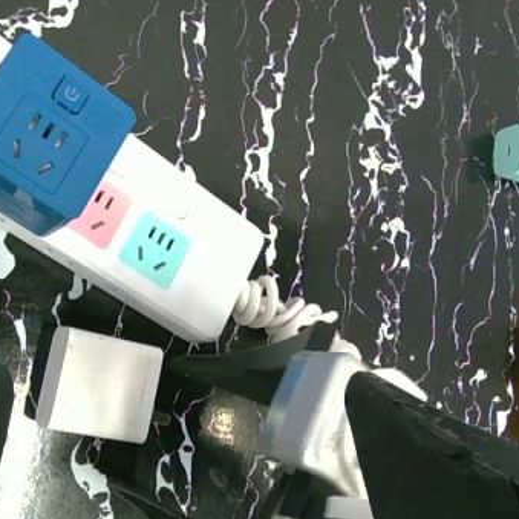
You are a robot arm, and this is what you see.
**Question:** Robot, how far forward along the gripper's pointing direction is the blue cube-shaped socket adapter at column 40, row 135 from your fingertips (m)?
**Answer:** 0.132 metres

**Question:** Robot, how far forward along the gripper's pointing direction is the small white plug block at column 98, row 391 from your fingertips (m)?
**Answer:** 0.089 metres

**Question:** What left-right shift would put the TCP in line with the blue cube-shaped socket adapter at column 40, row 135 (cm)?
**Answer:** 6.0 centimetres left

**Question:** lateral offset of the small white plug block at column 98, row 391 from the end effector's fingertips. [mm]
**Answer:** 45 millimetres left

